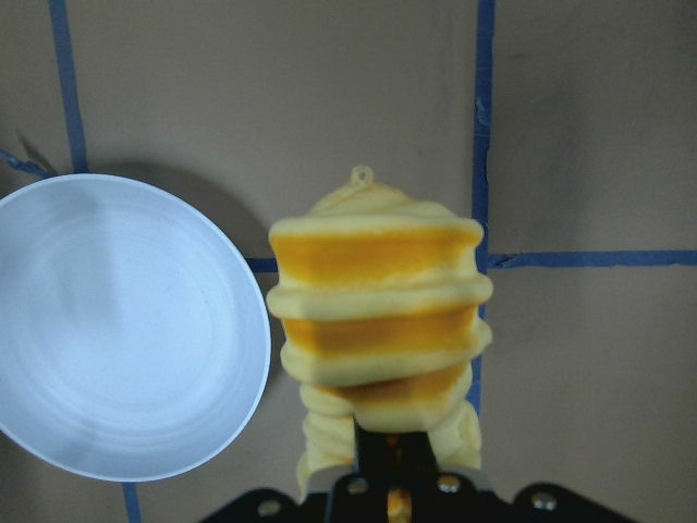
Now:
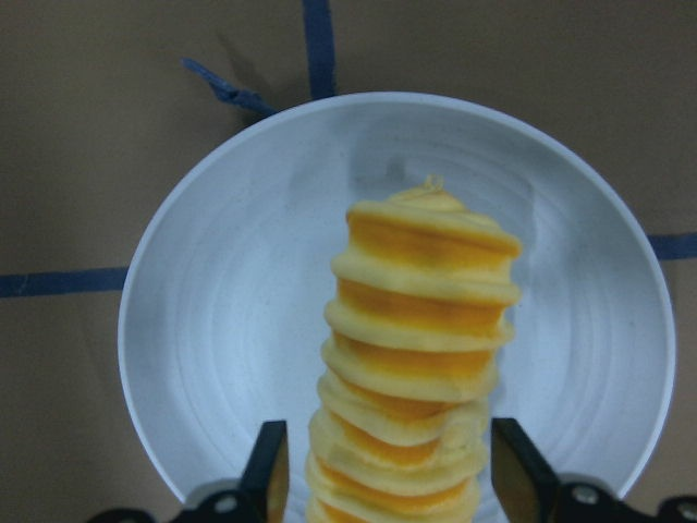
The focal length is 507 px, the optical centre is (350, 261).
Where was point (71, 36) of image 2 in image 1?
out of view
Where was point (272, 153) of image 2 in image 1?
[41, 200]
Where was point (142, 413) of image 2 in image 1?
out of view
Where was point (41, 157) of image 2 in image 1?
out of view
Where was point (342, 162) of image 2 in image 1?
[89, 206]
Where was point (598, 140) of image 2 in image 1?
[240, 201]
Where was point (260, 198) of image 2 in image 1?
[41, 225]
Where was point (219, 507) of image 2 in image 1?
on the gripper
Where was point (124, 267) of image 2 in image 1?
out of view
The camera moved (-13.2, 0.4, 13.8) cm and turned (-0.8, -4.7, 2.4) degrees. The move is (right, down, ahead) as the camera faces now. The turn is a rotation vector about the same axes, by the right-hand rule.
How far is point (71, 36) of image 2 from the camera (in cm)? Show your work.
Match in image 1: out of view, so can't triangulate
Estimated depth ≈ 18.7 cm
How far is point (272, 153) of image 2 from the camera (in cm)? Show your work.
Match in image 1: (41, 200)
Lens distortion: small
With the camera's turn undone = (41, 200) rotated by (0.8, 4.7, -2.4) degrees = (93, 207)
Parallax in x = 93 - 272 = -179 px
Pixels from centre = 93 - 350 = -257 px
Depth = (focal length · move right - pixels from centre · move ahead) / parallax = (507 · (-13.2) - (-257) · 13.8) / (-179) = (-6692.4 - (-3546.6)) / (-179) = -3145.8 / (-179) = 17.6 cm
